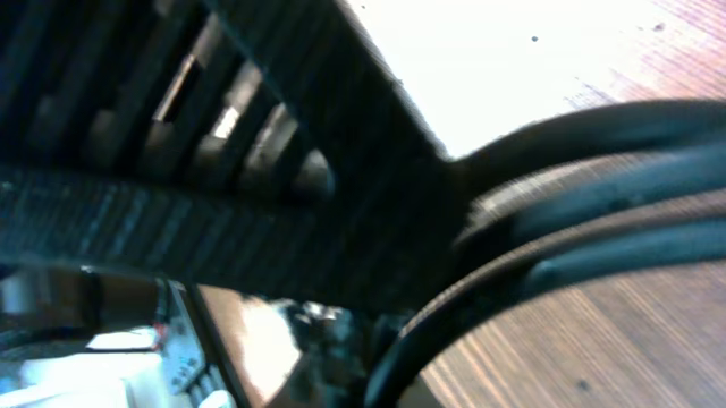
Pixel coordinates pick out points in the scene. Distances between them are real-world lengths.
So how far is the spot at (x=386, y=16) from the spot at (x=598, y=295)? 21.9 cm
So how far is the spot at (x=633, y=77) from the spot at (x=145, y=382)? 45.8 cm
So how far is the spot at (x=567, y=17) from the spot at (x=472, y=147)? 8.3 cm
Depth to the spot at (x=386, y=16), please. 26.0 cm
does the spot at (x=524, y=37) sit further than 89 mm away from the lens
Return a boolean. True
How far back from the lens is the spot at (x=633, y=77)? 17.7 cm
